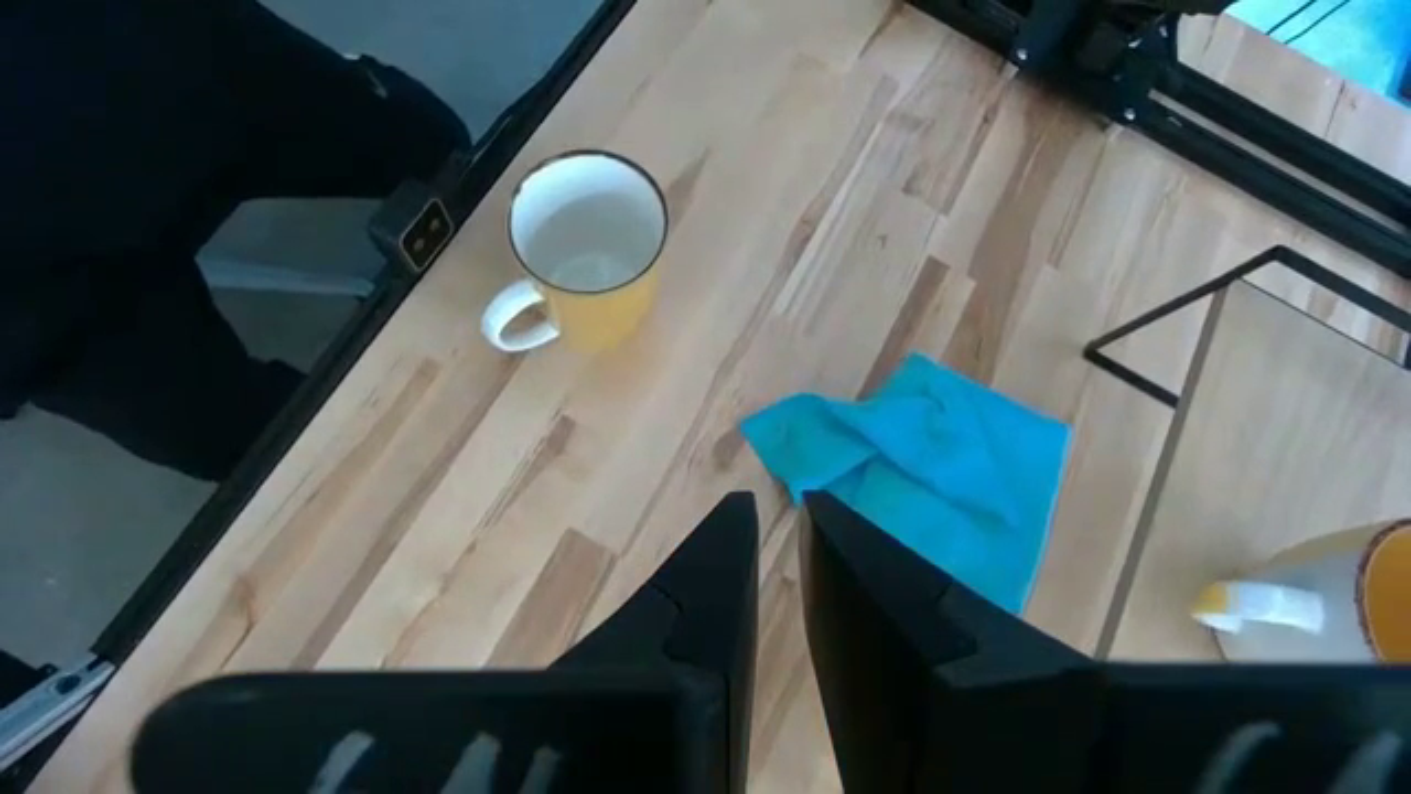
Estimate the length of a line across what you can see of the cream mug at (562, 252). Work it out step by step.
Real size: about 8.5 cm
Edges: (510, 240), (656, 276)
Size in pixels = sqrt((656 - 510)^2 + (276 - 240)^2) = 150 px
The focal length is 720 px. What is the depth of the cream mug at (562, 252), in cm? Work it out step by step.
Depth = focal length * real size / size in pixels = 720 * 8.5 / 150 = 40.8 cm
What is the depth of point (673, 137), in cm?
57.7
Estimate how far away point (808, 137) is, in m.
0.595
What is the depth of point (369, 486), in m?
0.469
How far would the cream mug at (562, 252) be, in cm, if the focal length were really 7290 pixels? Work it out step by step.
Depth = focal length * real size / size in pixels = 7290 * 8.5 / 150 = 413.1 cm
